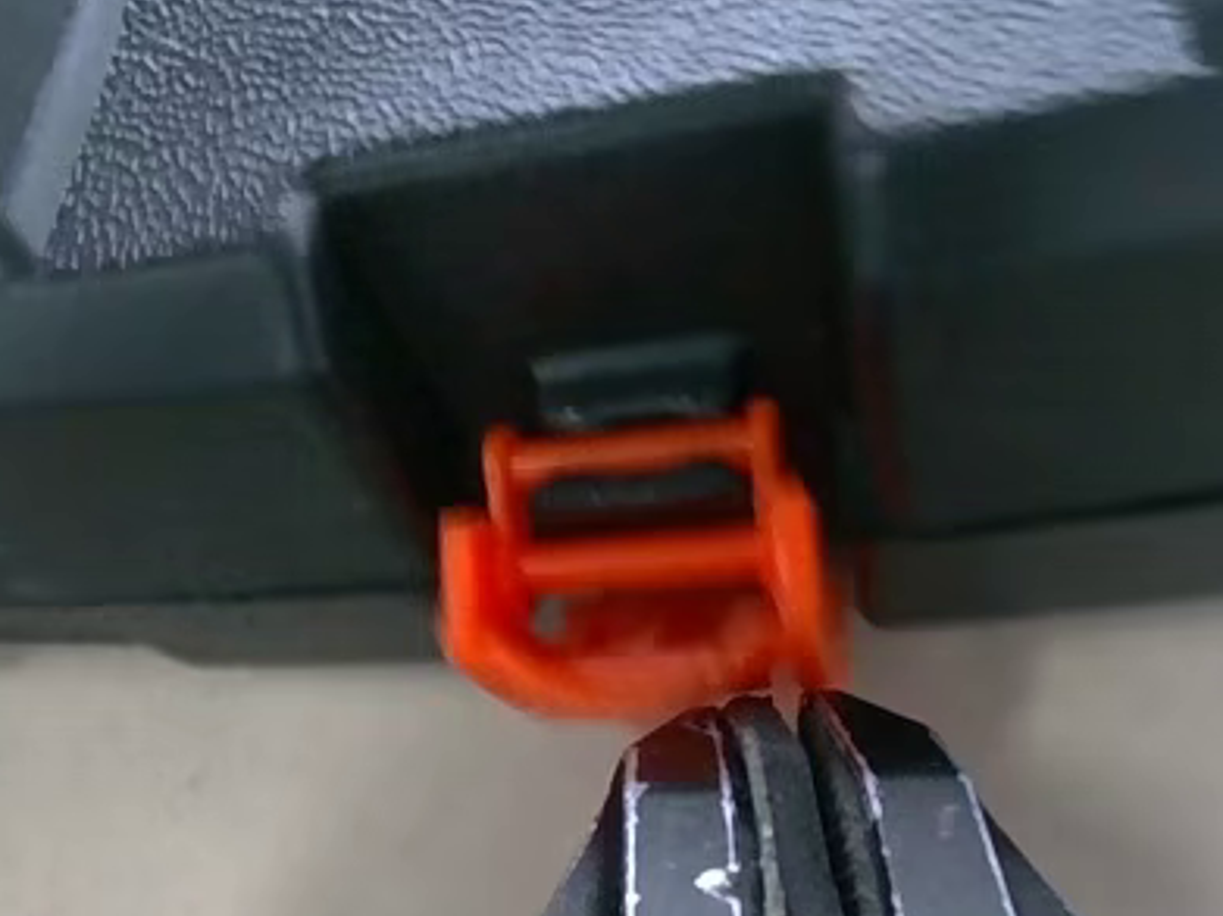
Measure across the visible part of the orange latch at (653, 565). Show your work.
Real span: about 2.7 cm
Endpoints: (442, 589), (824, 547)
Span in pixels = sqrt((824 - 442)^2 + (589 - 547)^2) = 384 px
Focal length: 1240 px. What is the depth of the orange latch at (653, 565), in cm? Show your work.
Depth = focal length * real span / span in pixels = 1240 * 2.7 / 384 = 8.7 cm
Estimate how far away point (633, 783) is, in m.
0.076
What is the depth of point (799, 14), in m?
0.072
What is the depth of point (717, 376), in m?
0.087
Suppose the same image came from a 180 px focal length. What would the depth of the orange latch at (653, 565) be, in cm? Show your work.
Depth = focal length * real span / span in pixels = 180 * 2.7 / 384 = 1.3 cm
